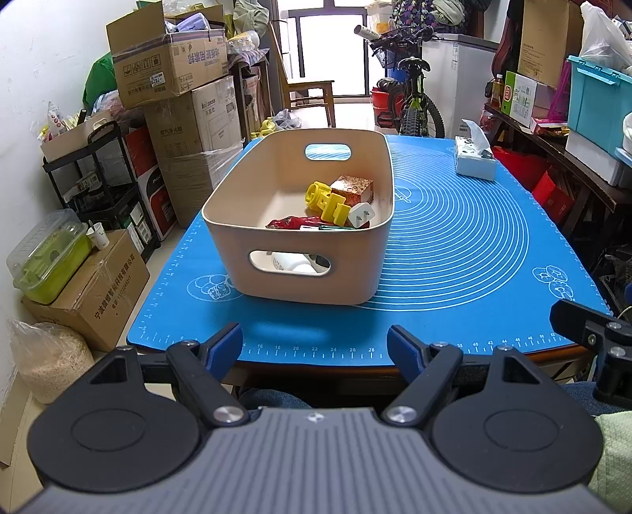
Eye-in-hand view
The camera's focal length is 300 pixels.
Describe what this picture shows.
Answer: A beige bin holding a few small items sits on a blue mat on a table in a cluttered room, with a black gripper in the foreground.
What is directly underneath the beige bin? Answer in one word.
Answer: Mat
Between the blue mat @ (x=454, y=253) and the small brown patterned box @ (x=352, y=188), what's closest to the camera?
Answer: the blue mat
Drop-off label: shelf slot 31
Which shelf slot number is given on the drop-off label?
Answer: The label gives shelf slot 31.
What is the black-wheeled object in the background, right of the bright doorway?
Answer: It is a bicycle.
